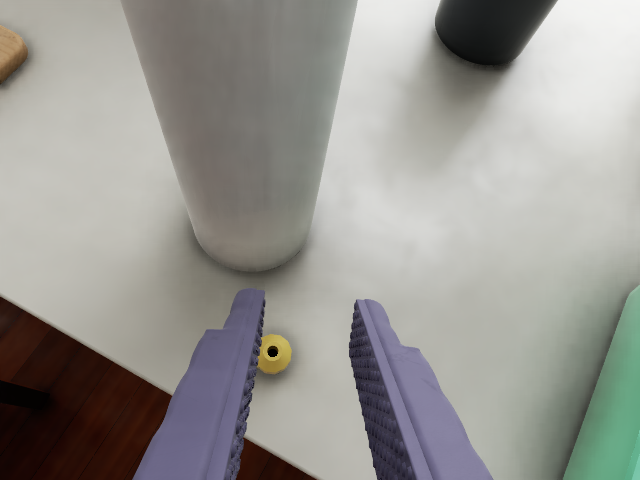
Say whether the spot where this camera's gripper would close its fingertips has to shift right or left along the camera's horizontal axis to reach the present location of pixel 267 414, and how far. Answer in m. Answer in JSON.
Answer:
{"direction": "left", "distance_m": 0.022}

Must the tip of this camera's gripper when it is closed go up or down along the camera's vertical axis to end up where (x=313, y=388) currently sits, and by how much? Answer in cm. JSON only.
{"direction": "down", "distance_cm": 4.6}

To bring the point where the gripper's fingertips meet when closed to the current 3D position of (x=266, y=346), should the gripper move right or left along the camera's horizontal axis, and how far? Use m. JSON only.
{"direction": "left", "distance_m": 0.022}

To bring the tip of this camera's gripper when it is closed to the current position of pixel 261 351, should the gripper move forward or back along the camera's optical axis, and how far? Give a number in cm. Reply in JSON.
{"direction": "forward", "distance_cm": 5.1}

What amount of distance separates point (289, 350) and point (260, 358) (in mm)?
16

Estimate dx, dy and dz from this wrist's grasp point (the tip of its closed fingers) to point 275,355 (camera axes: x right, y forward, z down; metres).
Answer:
(-0.018, 0.059, 0.028)

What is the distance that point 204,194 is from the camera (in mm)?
211

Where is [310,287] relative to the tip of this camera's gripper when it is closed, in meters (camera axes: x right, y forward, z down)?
(0.000, 0.084, -0.006)

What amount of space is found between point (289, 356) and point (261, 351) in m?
0.01

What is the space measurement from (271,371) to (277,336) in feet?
0.06

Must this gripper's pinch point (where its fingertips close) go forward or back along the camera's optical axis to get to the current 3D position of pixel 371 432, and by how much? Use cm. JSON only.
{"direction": "back", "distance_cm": 6.3}

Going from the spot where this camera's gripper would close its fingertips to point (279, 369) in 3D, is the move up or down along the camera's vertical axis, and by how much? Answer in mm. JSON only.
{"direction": "down", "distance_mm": 33}

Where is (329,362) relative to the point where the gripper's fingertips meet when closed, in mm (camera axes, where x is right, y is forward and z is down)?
(10, 68, 34)

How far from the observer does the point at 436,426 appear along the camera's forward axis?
116 millimetres

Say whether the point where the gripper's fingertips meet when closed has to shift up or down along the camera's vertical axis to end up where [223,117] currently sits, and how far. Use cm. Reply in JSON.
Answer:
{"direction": "up", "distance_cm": 7.2}

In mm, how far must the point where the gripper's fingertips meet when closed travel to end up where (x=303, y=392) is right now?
77

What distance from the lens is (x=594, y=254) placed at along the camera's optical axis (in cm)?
31.7

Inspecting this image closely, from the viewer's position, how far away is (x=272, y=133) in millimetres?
167

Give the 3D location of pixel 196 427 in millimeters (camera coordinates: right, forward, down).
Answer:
(-26, 105, 40)

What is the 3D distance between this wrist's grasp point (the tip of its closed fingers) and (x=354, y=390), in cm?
8.3
